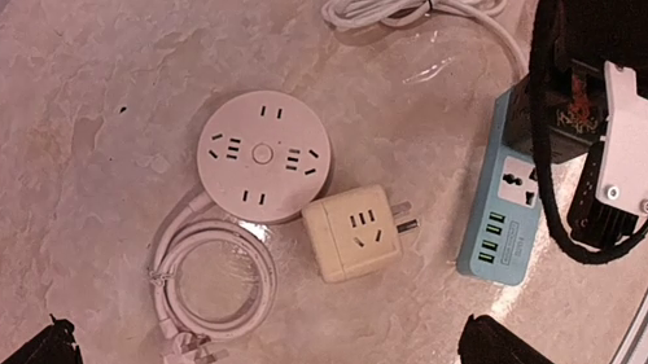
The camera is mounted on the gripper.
**If the left and right halves of the photo were swapped, would the teal power strip end up in the right half?**
No.

**A robot computes the horizontal offset from the teal power strip to the beige cube adapter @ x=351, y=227 in image pixels, with x increasing rightward. Is that offset positive or negative?**
Negative.

**If someone wants the gripper to back off from the beige cube adapter, which way, left or right, should they move it in the camera's view?**
Left.

